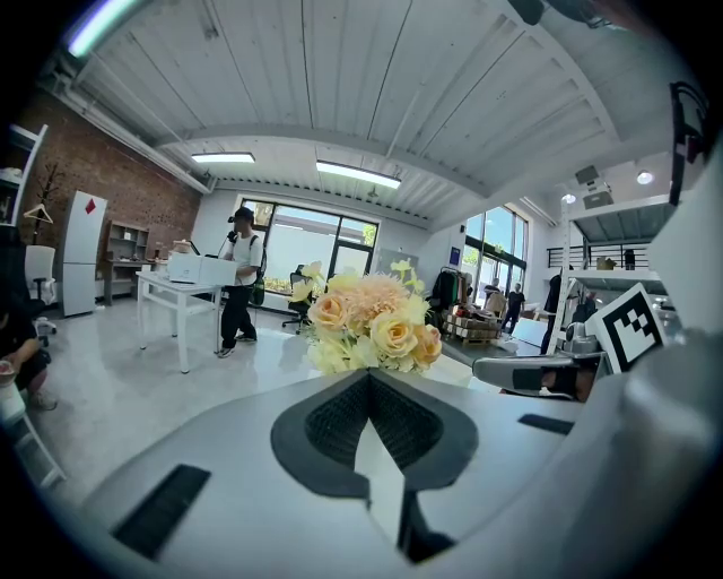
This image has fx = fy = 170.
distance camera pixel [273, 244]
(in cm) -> Around 362cm.
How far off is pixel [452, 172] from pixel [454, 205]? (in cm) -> 105cm
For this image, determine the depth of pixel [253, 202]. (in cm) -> I'd say 347cm.
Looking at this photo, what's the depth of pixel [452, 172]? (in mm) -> 1923mm from the camera.
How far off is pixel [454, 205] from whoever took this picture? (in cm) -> Its depth is about 284cm.
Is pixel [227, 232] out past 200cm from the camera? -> Yes
